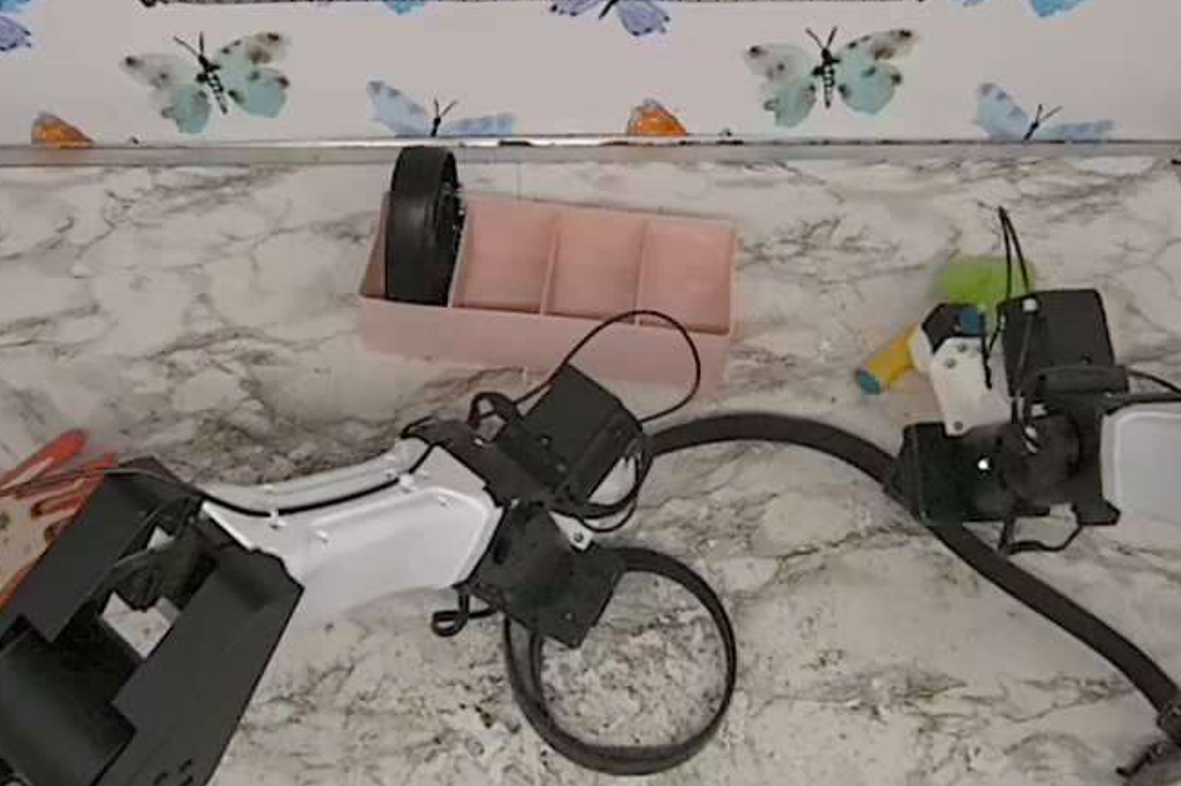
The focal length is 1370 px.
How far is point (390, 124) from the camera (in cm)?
126.3
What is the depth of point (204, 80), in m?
1.229
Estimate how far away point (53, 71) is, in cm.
121.1
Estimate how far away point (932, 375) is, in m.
0.941
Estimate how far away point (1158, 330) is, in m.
1.112
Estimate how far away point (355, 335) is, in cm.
110.3
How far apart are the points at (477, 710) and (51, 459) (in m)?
0.365
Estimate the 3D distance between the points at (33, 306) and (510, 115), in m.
0.451
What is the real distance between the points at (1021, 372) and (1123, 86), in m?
0.511
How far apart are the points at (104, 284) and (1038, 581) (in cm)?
75.9
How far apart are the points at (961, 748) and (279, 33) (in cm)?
78.2
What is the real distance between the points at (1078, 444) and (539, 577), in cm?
31.2
